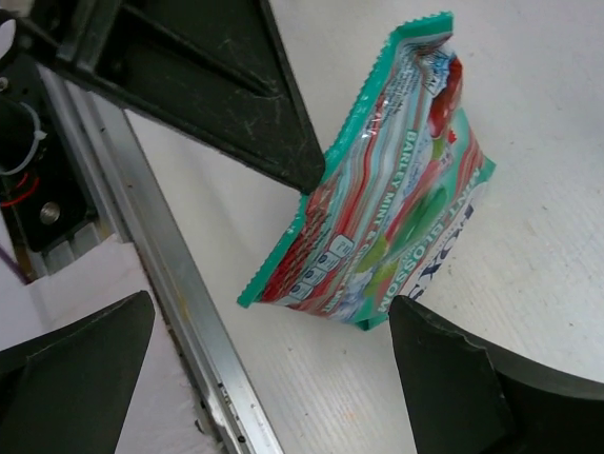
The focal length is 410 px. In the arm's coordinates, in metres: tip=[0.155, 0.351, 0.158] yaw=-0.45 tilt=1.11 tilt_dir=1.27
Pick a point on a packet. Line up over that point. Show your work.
Packet: pixel (367, 239)
Spot straight below the gripper: (299, 312)
Offset right in the image ~ 0.032 m
Offset up in the image ~ 0.032 m
Image right, in the arm's axes = (cos(yaw), sin(yaw)) = (cos(-0.45), sin(-0.45)) = (0.900, -0.435)
Image up, in the arm's axes = (-sin(yaw), cos(yaw)) = (0.435, 0.900)
Move = offset right * image right + offset up * image up = 0.032 * (0.900, -0.435) + 0.032 * (0.435, 0.900) = (0.043, 0.015) m
New position = tip + move = (0.155, 0.351) + (0.043, 0.015) = (0.198, 0.366) m
Length of the move = sqrt(0.043**2 + 0.015**2) = 0.046 m
Lined up to begin with (within 0.02 m)? 0.046 >= 0.02, so no
